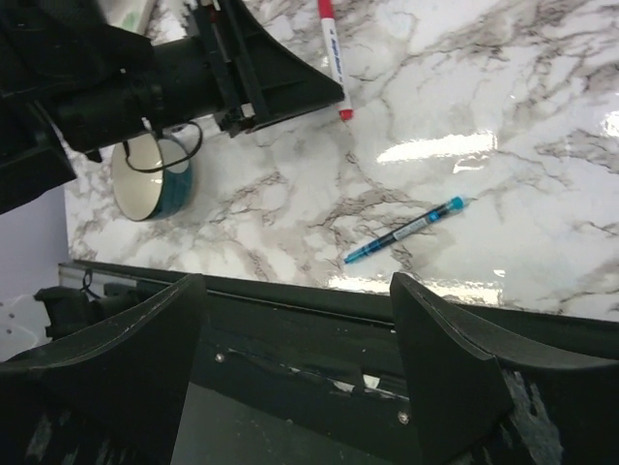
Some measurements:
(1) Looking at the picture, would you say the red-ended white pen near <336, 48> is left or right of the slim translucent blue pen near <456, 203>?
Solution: left
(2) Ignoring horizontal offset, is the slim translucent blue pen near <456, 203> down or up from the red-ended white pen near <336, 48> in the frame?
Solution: down
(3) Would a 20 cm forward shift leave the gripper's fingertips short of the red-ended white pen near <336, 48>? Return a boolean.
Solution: True
